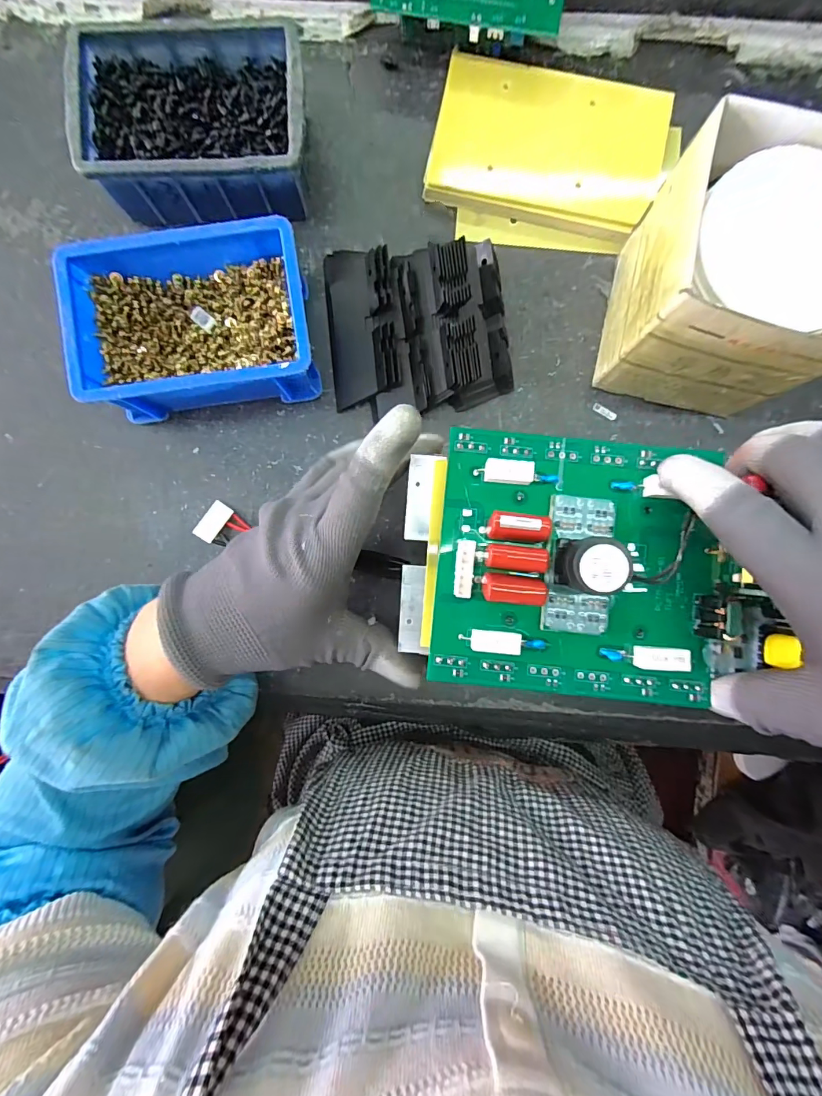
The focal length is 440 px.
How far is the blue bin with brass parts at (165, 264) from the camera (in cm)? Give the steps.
Opposite edges: (60, 333), (306, 299)
True size ≈ 16.9 cm
Size in the image = √((306 − 60)² + (333 − 299)²) = 248 px
Distance from the camera = focal length × true size ÷ size in the image = 440 × 16.9 ÷ 248 = 30.0 cm
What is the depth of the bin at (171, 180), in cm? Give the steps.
Opposite edges: (65, 124), (305, 124)
True size ≈ 16.2 cm
Size in the image = 305 − 65 = 240 px
Distance from the camera = focal length × true size ÷ size in the image = 440 × 16.2 ÷ 240 = 29.7 cm
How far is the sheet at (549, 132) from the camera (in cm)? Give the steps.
Opposite edges: (435, 126), (665, 167)
True size ≈ 17.1 cm
Size in the image = √((665 − 435)² + (167 − 126)²) = 234 px
Distance from the camera = focal length × true size ÷ size in the image = 440 × 17.1 ÷ 234 = 32.2 cm
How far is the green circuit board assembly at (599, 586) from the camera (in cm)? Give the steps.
Opposite edges: (401, 601), (800, 642)
True size ≈ 19.0 cm
Size in the image = √((800 − 401)² + (642 − 601)²) = 401 px
Distance from the camera = focal length × true size ÷ size in the image = 440 × 19.0 ÷ 401 = 20.8 cm
